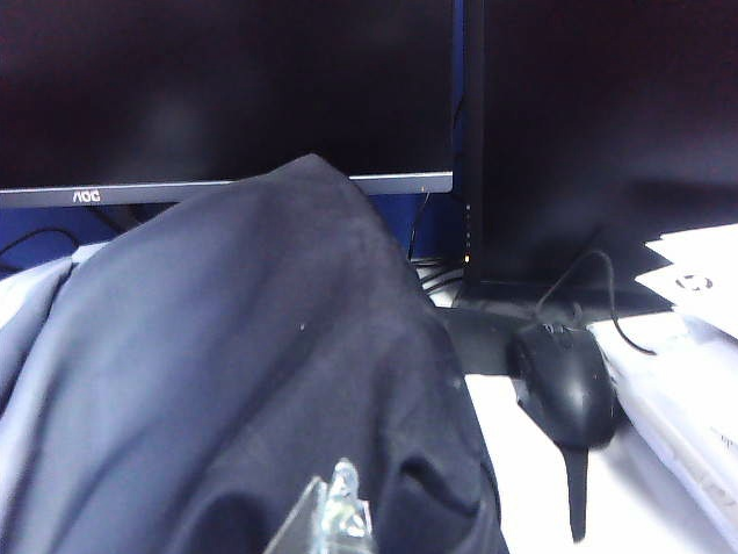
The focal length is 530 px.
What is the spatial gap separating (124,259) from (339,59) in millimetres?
226

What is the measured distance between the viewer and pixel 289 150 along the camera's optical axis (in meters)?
0.435

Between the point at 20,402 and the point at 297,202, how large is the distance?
0.529ft

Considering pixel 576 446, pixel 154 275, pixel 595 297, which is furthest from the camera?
pixel 595 297

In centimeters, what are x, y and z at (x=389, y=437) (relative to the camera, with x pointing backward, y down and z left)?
(-17.6, 5.3, -0.7)

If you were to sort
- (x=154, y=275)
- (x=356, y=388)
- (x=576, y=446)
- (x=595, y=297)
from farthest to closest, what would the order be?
(x=595, y=297) > (x=576, y=446) > (x=154, y=275) > (x=356, y=388)

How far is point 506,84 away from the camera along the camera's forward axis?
392mm

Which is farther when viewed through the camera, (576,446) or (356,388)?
(576,446)

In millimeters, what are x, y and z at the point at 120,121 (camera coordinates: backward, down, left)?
(-432, -126, 202)

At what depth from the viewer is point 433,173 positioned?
0.438 m

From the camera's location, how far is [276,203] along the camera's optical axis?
293 millimetres

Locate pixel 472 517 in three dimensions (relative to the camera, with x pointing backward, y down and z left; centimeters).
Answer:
(-17.1, 7.8, -3.4)

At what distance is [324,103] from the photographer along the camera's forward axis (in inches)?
16.44

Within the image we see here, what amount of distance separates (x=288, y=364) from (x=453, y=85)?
0.286m

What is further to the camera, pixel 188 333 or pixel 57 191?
pixel 57 191

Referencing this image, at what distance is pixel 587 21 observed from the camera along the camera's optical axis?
0.364m

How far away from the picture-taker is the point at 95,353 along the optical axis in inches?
9.50

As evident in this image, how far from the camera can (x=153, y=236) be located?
284 millimetres

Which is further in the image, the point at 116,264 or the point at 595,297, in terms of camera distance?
the point at 595,297

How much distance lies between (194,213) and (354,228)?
8.9cm

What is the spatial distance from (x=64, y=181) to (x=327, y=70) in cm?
24.7

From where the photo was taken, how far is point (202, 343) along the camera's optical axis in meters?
0.225

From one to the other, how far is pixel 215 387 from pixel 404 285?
93 mm
